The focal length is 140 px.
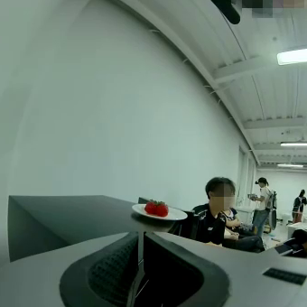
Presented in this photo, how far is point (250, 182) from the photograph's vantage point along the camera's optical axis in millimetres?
4349

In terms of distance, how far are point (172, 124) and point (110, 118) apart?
2.189ft

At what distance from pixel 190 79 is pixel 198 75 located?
33.6 centimetres

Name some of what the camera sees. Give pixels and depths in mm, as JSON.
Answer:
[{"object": "strawberry plate", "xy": [175, 215], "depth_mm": 345}]

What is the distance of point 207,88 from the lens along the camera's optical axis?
6.657 feet

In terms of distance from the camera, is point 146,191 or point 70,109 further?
point 146,191

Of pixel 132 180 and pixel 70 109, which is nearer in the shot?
pixel 70 109

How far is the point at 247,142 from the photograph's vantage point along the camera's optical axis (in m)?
3.623

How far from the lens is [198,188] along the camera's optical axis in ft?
5.651

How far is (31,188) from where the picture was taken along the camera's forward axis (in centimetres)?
53.5

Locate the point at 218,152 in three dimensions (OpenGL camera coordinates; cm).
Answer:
(110.6, 3.4, -222.7)

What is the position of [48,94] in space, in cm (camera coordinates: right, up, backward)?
(-58.0, 34.9, -61.5)

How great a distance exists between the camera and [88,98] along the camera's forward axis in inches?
31.05

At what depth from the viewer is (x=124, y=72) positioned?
996mm

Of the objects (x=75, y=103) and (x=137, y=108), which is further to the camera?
(x=137, y=108)

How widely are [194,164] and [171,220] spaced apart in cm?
142.0

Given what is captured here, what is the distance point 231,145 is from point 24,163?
3.212 metres

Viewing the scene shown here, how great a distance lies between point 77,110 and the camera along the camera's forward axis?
2.425ft
